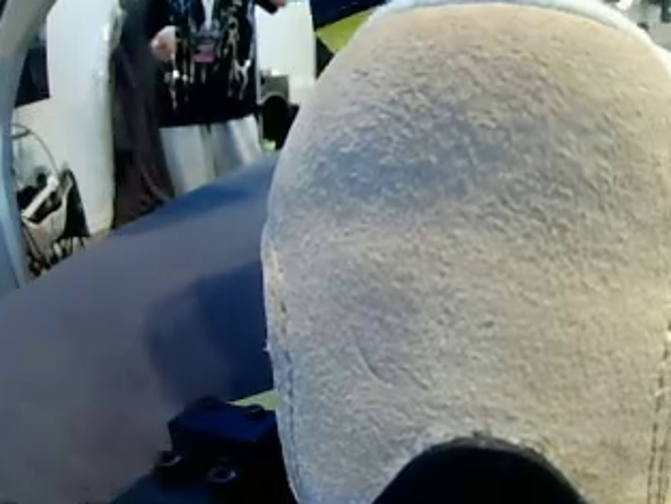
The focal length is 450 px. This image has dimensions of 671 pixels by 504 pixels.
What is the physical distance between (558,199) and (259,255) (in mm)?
267

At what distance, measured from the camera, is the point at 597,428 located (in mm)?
44

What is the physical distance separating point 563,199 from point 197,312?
0.222m

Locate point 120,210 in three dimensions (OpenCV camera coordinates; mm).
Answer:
(-1519, -239, 2860)

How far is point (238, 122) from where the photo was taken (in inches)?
61.87

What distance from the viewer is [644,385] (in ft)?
0.141

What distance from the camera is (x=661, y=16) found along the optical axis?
4.863 meters

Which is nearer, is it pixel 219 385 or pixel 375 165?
pixel 375 165

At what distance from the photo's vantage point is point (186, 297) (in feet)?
0.836

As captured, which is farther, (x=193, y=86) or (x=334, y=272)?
(x=193, y=86)

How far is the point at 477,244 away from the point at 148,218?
40.8cm

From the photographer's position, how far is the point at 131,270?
298mm

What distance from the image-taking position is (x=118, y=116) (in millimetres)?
2689

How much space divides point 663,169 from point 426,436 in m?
0.043

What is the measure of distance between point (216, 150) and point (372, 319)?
159.4 cm

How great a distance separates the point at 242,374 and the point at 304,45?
439.7 centimetres

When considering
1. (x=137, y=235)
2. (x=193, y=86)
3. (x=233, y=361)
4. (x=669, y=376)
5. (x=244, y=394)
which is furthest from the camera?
(x=193, y=86)

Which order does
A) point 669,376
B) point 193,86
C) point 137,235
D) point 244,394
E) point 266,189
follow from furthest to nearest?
point 193,86, point 266,189, point 137,235, point 244,394, point 669,376

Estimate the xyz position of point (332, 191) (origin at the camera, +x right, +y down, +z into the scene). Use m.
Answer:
(0.000, -0.007, 0.055)

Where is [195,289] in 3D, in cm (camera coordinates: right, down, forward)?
(-8.6, 2.3, 26.4)

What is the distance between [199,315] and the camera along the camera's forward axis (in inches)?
9.23

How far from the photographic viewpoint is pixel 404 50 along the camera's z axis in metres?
0.048

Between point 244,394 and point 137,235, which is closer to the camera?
point 244,394
